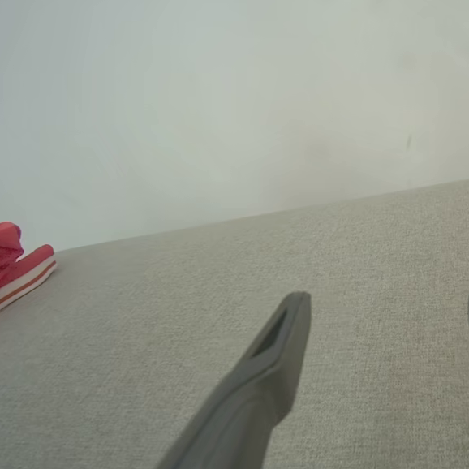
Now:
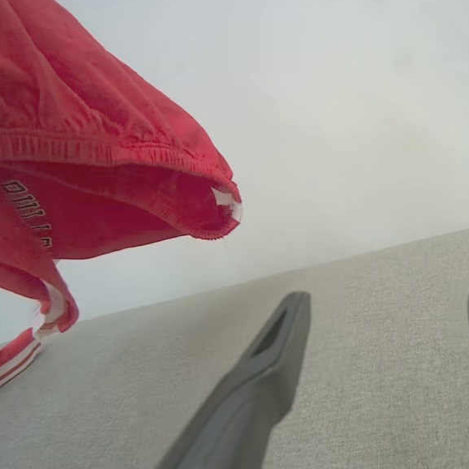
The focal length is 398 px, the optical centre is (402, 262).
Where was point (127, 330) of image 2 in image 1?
[143, 254]
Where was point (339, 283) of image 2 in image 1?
[372, 219]
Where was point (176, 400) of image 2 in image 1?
[184, 331]
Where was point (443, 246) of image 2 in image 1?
out of view
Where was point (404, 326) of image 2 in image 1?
[448, 271]
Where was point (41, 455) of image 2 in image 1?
[40, 378]
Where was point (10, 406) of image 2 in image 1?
[18, 324]
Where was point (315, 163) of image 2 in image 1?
[352, 86]
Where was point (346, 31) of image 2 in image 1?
out of view
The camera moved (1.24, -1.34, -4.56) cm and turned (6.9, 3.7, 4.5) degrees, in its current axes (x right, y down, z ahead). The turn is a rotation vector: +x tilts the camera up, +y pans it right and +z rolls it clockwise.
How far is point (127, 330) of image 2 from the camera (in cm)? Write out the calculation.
Match in image 1: (143, 254)
Lens distortion: too large to triangulate
Depth by eye ≈ 39.9 cm
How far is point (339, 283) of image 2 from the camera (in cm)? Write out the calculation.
Match in image 1: (372, 219)
Lens distortion: small
With the camera's turn undone = (372, 219) rotated by (-6.9, -3.7, -4.5) degrees = (345, 270)
Parallax in y = 270 - 283 = -13 px
Pixels from centre = 270 - 262 = 8 px
Depth = (focal length * move down - pixels from centre * move ahead) / parallax = (398 * (-1.34) - 8 * (-4.56)) / (-13) = (-533.32 - (-36.48)) / (-13) = -496.84 / (-13) = 38.2 cm
